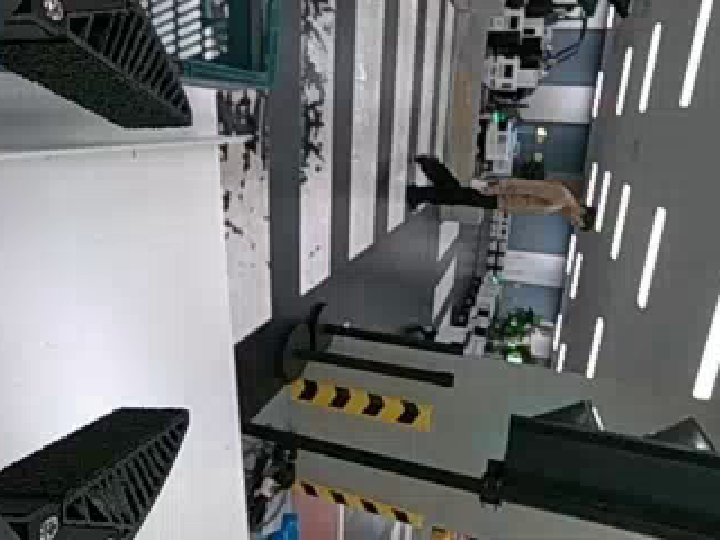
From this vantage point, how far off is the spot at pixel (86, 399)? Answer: 473 mm
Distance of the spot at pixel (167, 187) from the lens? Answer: 537 mm
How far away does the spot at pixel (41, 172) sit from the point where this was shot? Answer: 399 mm
